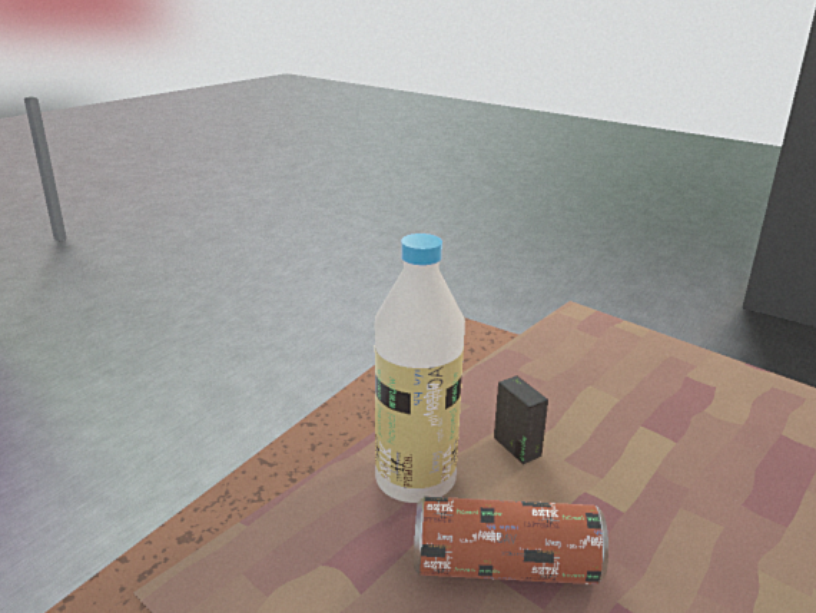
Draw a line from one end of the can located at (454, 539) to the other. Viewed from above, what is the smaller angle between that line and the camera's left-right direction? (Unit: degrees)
5 degrees
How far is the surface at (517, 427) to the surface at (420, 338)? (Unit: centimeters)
15.9 cm
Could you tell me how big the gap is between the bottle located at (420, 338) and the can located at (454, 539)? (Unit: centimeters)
3.4 cm
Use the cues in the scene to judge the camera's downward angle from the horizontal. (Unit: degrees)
28 degrees
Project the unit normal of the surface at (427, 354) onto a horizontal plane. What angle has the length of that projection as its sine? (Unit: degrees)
90 degrees
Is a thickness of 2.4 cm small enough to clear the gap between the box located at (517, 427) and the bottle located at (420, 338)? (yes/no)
yes
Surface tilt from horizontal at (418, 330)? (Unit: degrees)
63 degrees
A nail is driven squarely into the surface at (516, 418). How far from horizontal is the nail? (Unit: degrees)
0 degrees
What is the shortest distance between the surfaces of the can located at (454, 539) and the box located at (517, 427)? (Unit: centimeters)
8.6 cm
